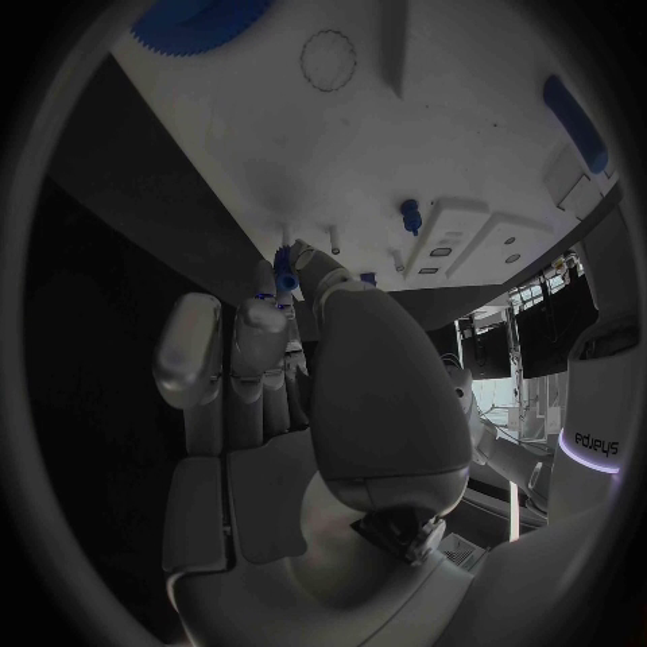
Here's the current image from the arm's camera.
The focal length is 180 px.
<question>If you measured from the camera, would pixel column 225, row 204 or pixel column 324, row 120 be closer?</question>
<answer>Pixel column 324, row 120.</answer>
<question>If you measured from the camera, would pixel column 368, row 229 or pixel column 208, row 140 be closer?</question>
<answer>Pixel column 208, row 140.</answer>
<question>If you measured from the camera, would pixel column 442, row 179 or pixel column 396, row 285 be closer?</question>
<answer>Pixel column 442, row 179.</answer>
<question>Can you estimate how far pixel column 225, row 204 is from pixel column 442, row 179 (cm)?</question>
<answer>~15.3 cm.</answer>
